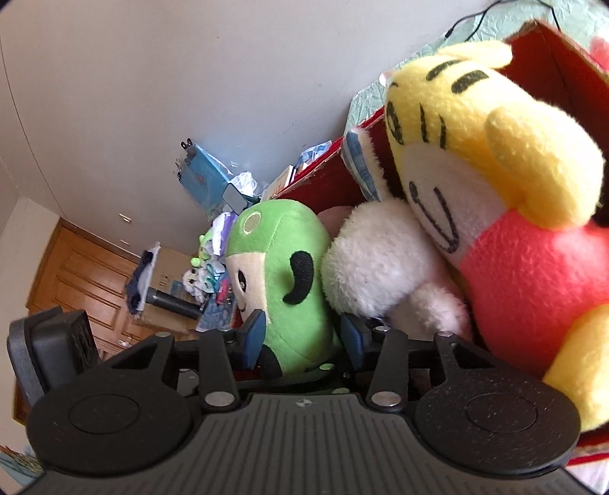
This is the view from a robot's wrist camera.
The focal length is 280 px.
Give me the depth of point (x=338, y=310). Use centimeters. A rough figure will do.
15 centimeters
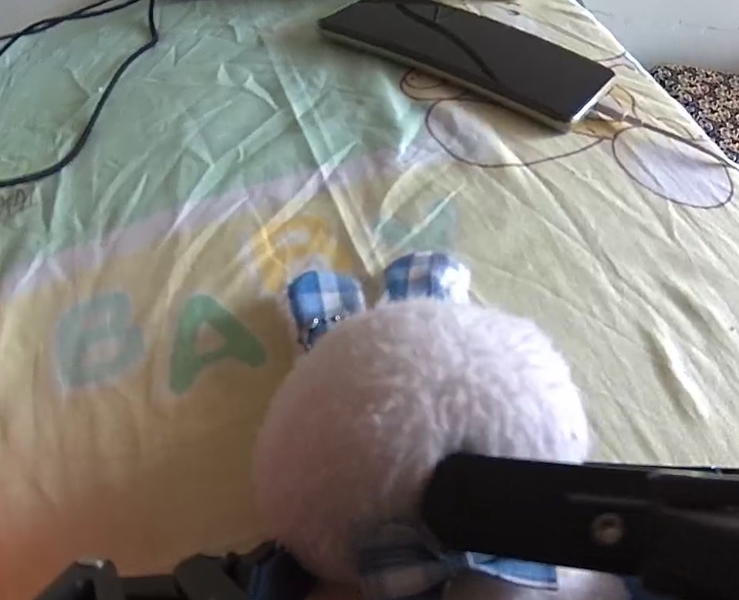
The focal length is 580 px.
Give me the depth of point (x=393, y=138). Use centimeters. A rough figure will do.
26 centimeters
